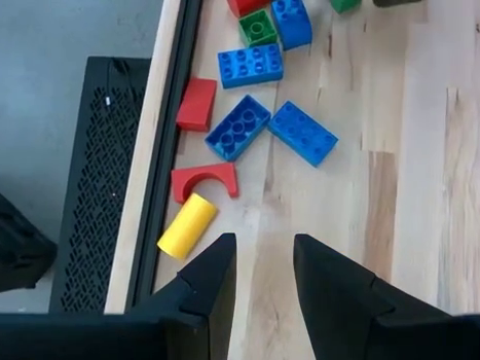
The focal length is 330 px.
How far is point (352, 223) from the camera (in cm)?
32.6
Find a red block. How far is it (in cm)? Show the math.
Position in the image: (194, 113)
Edge pixels: (182, 101), (212, 107)
Size in the image = sqrt((212 - 182)^2 + (107 - 101)^2) = 31 px
Real size ≈ 3.1 cm
Depth = focal length * real size / size in the image = 330 * 3.1 / 31 = 33.0 cm
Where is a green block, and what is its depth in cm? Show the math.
Position in the image: (256, 26)
Edge pixels: (241, 34), (272, 24)
Size in the image = sqrt((272 - 241)^2 + (34 - 24)^2) = 33 px
Real size ≈ 3.3 cm
Depth = focal length * real size / size in the image = 330 * 3.3 / 33 = 33.0 cm
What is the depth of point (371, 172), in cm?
33.3
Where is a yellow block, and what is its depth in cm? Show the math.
Position in the image: (196, 214)
Edge pixels: (168, 254), (206, 200)
Size in the image = sqrt((206 - 168)^2 + (254 - 200)^2) = 66 px
Real size ≈ 6.0 cm
Depth = focal length * real size / size in the image = 330 * 6.0 / 66 = 30.0 cm
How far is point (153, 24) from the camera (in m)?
1.328
